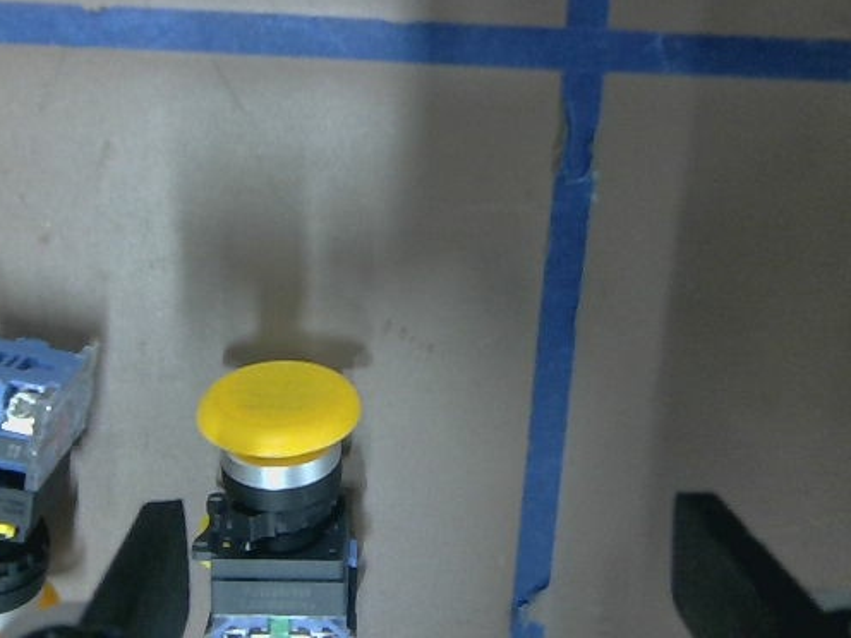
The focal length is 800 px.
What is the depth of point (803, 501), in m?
0.217
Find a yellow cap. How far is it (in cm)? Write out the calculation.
Location: (275, 407)
Edge pixels: (198, 409), (359, 409)
Apparent span = 359 − 198 = 161 px
Physical span ≈ 3.8 cm
Depth = focal length × physical span / apparent span = 800 × 3.8 / 161 = 18.9 cm
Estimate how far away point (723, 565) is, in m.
0.124
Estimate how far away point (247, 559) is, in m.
0.192
